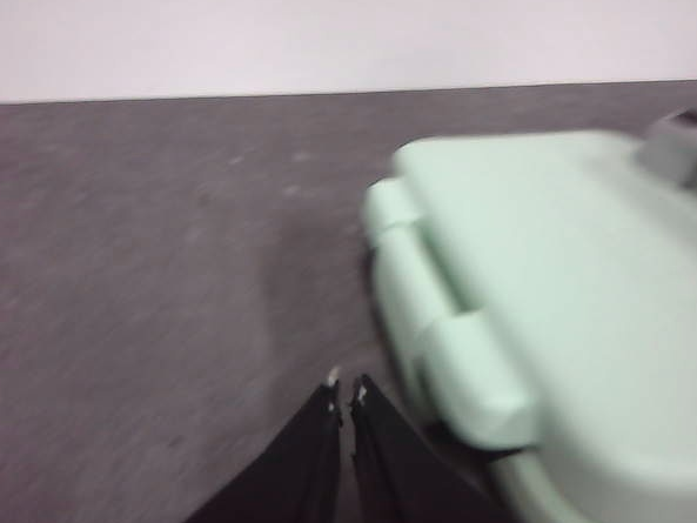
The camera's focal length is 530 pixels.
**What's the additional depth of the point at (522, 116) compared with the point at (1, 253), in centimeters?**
25.4

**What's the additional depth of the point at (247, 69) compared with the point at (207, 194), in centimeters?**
20.8

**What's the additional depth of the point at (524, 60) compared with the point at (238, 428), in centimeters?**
46.7

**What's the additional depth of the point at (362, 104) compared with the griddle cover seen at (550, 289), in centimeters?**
44.4

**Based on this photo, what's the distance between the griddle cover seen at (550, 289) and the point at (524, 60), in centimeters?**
60.6

